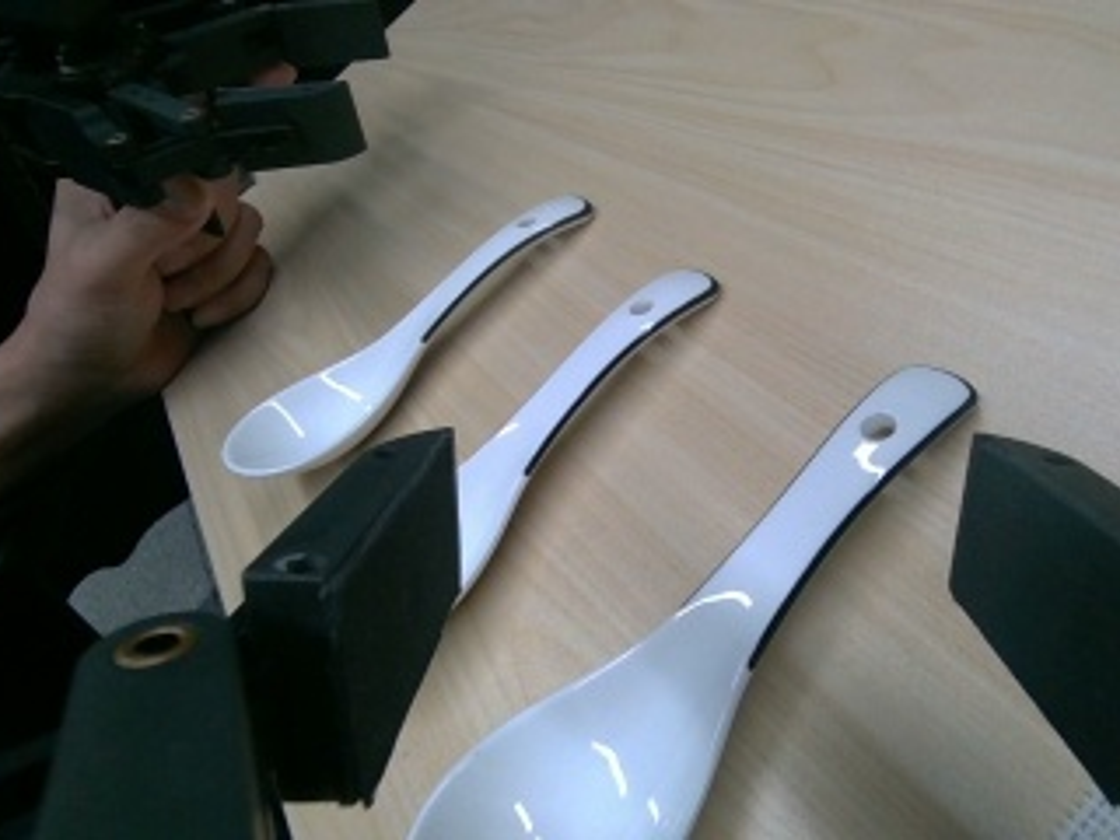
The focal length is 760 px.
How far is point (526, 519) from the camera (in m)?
0.186
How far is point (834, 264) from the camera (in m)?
0.182
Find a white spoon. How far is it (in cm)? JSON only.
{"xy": [593, 768], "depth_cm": 13.1}
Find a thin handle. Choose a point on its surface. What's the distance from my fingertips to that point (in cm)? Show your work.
Where the fingertips would meet: at (692, 464), depth: about 11.2 cm
Thin handle: at (918, 400), depth: about 14.5 cm
Ahead = object depth - fingertip depth = 14.5 - 11.2 = 3.3 cm
Right of the fingertips: about 4.6 cm
Down from the fingertips: about -1.0 cm
Distance = sqrt(ahead^2 + right^2 + down^2) = sqrt(3.3^2 + 4.6^2 + (-1.0)^2) = 5.7 cm
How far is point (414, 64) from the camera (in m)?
0.406
